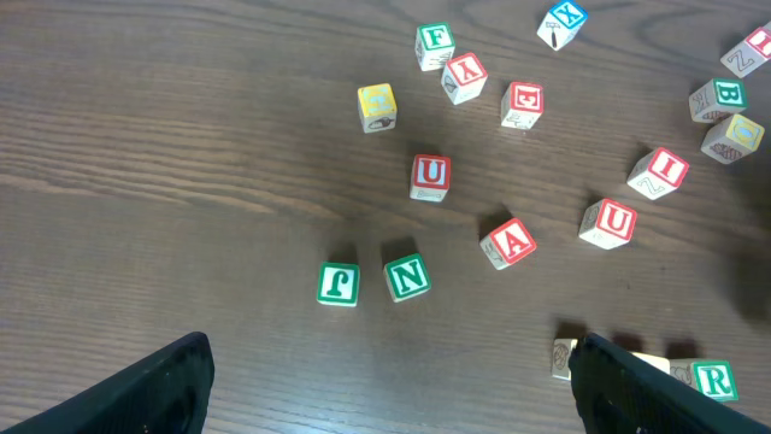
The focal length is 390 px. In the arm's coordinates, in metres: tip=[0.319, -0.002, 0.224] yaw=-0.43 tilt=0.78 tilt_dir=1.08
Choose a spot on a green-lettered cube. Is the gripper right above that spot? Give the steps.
Green-lettered cube: pixel (339, 277)
Going straight down, the gripper lands at: (367, 350)
Gap right in the picture ≈ -0.024 m
Gap up in the picture ≈ 0.053 m
Picture right, in the arm's axes = (cos(yaw), sin(yaw)) = (cos(-0.43), sin(-0.43)) = (0.909, -0.417)
Picture up, in the arm's axes = (-sin(yaw), cos(yaw)) = (0.417, 0.909)
Move = gap right * picture right + gap up * picture up = -0.024 * (0.909, -0.417) + 0.053 * (0.417, 0.909) = (0.000, 0.058) m
Goal = tip + move = (0.319, -0.002) + (0.000, 0.058) = (0.319, 0.056) m
Distance to move = sqrt(0.000^2 + 0.058^2) = 0.058 m
Lined up (within 0.02 m)? 0.058 >= 0.02, so no
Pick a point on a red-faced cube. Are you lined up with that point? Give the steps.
Red-faced cube: pixel (507, 245)
Going straight down, the gripper lands at: (367, 350)
Gap right in the picture ≈ 0.110 m
Gap up in the picture ≈ 0.081 m
Picture right, in the arm's axes = (cos(yaw), sin(yaw)) = (cos(-0.43), sin(-0.43)) = (0.909, -0.417)
Picture up, in the arm's axes = (-sin(yaw), cos(yaw)) = (0.417, 0.909)
Move = gap right * picture right + gap up * picture up = 0.110 * (0.909, -0.417) + 0.081 * (0.417, 0.909) = (0.134, 0.028) m
Goal = tip + move = (0.319, -0.002) + (0.134, 0.028) = (0.453, 0.026) m
Distance to move = sqrt(0.134^2 + 0.028^2) = 0.137 m
Lined up (within 0.02 m)? 0.137 >= 0.02, so no
